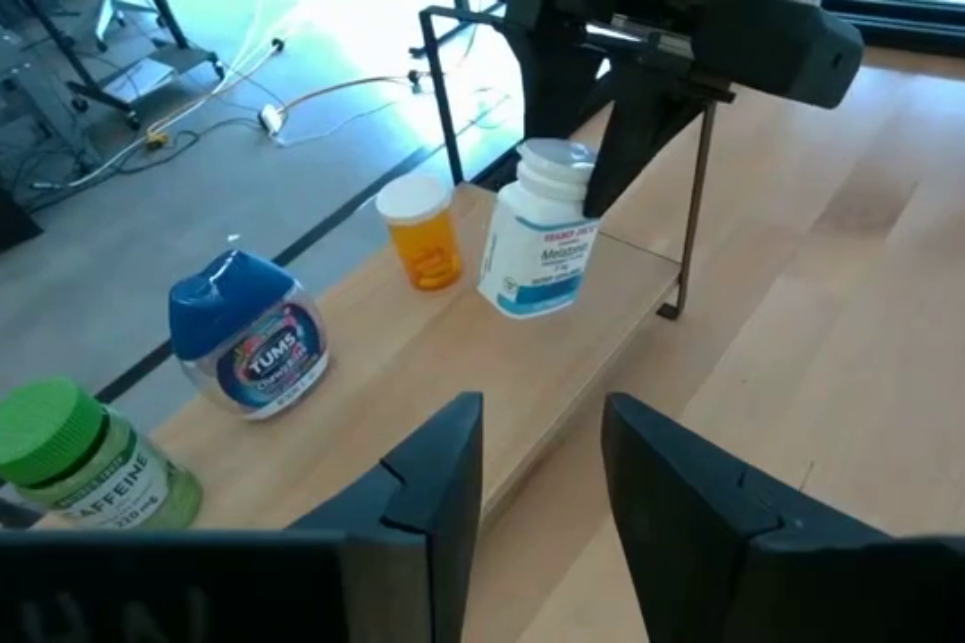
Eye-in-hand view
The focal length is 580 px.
Should the camera pan right to bring the blue bottle at [249, 340] to the centre of the shot?
1. yes
2. no
2. no

Should I tell a person facing the camera to turn to their right from the blue bottle at [249, 340] to find the green bottle at [65, 456]?
1. yes
2. no
1. yes

Seen from the camera, does reaching the white bottle at [538, 233] from its left put the hand between the green bottle at [65, 456] and the white bottle at [538, 233]?
1. yes
2. no
1. yes

